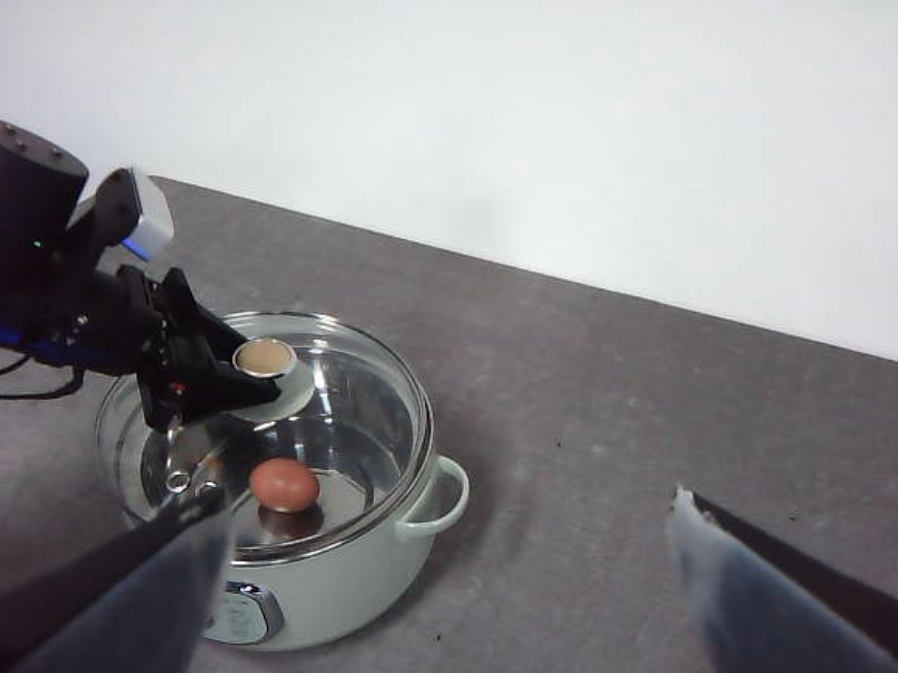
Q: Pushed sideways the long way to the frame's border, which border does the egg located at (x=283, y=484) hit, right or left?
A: right
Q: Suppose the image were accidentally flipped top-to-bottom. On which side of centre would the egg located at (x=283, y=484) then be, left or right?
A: left
